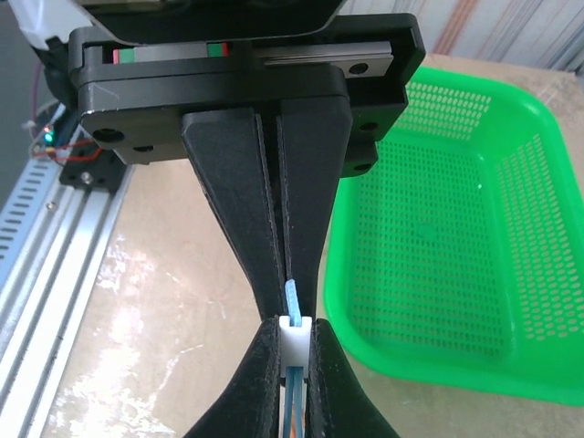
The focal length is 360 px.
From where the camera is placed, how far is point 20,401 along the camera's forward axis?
0.33 meters

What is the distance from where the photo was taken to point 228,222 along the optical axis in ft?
0.31

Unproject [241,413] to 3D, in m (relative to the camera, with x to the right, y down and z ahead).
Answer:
(-0.007, 0.030, 0.055)

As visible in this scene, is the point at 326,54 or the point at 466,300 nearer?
the point at 326,54

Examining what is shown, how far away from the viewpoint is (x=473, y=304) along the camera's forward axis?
41.0 centimetres

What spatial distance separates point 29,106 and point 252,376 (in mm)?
595

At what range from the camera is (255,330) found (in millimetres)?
379

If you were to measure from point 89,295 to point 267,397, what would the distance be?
0.39 m

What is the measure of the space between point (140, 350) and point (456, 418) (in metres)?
0.32

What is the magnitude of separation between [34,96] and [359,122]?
1.846ft

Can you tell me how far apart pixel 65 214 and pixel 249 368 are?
437 mm

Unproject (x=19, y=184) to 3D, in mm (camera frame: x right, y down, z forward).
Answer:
(-329, -39, 434)

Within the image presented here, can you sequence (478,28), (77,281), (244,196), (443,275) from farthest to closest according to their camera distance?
1. (478,28)
2. (443,275)
3. (77,281)
4. (244,196)

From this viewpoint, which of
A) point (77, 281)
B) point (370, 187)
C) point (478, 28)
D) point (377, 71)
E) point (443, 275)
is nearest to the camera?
point (377, 71)

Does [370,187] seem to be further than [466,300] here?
Yes

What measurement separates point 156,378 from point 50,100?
1.370 ft

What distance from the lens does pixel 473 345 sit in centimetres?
38.9

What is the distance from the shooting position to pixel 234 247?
0.318 ft

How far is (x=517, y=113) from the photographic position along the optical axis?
45.6cm

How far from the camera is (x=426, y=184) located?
0.49 meters

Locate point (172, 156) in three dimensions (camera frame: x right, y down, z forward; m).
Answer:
(-0.041, -0.021, 0.124)

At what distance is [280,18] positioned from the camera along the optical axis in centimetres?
7.3

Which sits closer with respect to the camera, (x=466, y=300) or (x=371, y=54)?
(x=371, y=54)
